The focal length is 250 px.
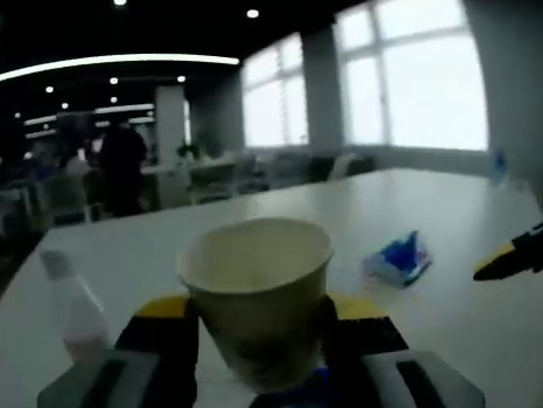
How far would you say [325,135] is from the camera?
3.071 m

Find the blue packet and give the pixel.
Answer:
(397, 258)

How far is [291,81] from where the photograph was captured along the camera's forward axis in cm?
336.1

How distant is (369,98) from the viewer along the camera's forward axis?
2453 millimetres

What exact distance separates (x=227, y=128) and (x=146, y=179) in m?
2.670

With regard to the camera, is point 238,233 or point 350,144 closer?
point 238,233

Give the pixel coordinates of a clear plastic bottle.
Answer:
[74,309]

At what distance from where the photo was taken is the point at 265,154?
10.135ft

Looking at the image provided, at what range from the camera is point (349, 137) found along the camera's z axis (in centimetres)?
281.6

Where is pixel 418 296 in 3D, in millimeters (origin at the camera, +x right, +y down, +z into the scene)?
(232, 147, 321)

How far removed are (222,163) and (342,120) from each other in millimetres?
1610

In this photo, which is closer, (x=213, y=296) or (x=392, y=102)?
(x=213, y=296)

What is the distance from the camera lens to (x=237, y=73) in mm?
4388

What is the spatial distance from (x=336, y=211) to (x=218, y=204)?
0.468 m

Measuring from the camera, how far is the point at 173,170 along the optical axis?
2.911m

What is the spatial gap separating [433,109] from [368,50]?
3.333 ft

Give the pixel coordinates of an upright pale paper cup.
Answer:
(255, 279)

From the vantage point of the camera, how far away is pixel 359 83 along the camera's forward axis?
2507 mm

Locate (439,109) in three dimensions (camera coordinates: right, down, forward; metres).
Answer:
(1.617, -0.865, 1.837)

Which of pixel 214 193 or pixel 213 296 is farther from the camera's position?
pixel 214 193
